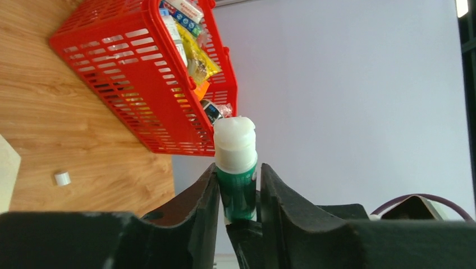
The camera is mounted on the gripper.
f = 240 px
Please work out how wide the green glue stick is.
2.0 cm.
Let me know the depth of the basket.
40.4 cm.
